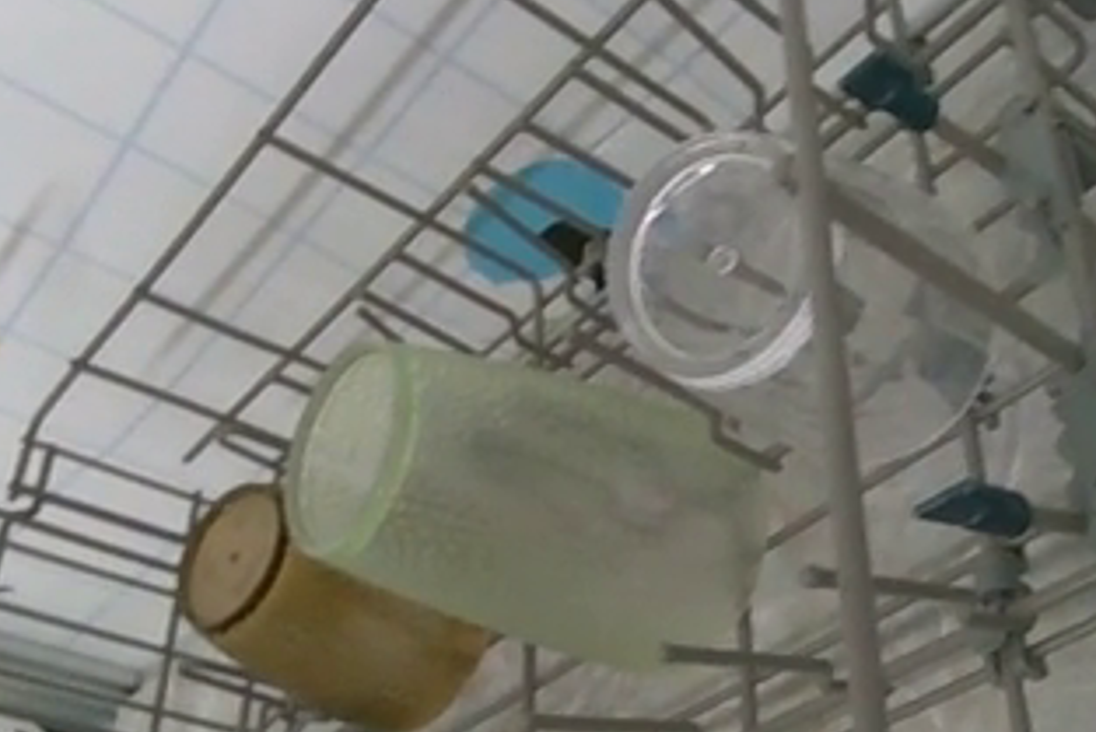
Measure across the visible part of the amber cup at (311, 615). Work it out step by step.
Physical size ~ 9.9 cm
Edge pixels: (189, 530), (445, 708)
Size in the image = sqrt((445 - 189)**2 + (708 - 530)**2) = 312 px
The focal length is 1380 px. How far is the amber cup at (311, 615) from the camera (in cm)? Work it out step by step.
Depth = focal length * physical size / size in the image = 1380 * 9.9 / 312 = 43.8 cm
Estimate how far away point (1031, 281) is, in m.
0.37
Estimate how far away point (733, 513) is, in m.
0.40
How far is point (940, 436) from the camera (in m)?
0.41
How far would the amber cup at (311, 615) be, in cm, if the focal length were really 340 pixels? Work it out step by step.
Depth = focal length * physical size / size in the image = 340 * 9.9 / 312 = 10.8 cm
